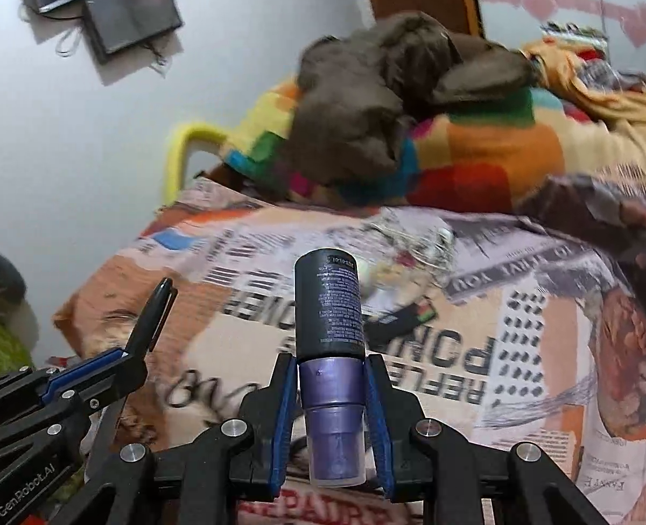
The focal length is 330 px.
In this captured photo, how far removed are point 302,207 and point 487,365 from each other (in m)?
0.388

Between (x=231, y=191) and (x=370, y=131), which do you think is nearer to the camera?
(x=370, y=131)

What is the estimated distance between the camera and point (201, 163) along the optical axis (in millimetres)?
1419

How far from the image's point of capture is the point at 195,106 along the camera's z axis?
131.9cm

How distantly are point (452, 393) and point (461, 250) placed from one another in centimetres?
18.1

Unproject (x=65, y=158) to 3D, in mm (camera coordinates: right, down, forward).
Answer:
(-932, -397, 898)

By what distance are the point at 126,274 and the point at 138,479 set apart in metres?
0.546

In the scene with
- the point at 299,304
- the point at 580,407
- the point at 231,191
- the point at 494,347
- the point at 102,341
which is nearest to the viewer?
the point at 299,304

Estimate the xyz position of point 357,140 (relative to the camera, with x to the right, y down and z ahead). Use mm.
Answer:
(48, -172, 444)

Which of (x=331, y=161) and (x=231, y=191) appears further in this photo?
(x=231, y=191)

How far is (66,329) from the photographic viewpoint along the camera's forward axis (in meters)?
0.511

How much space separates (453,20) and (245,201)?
2.401 m

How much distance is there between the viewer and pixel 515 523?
4.6cm

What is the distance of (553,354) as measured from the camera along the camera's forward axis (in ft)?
0.800

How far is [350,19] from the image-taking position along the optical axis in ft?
7.019

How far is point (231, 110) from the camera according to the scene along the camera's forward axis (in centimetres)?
149.0

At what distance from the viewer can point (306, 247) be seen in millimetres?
466

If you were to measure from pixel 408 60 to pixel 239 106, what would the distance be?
1.258m

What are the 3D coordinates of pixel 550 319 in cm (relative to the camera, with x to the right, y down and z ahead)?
(22.6, 5.2, 26.9)

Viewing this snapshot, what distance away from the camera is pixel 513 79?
0.415m

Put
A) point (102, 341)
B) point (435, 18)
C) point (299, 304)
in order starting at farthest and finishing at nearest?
point (435, 18), point (102, 341), point (299, 304)

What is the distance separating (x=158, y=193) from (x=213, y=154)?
0.339 meters

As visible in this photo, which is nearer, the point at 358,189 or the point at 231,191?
the point at 358,189
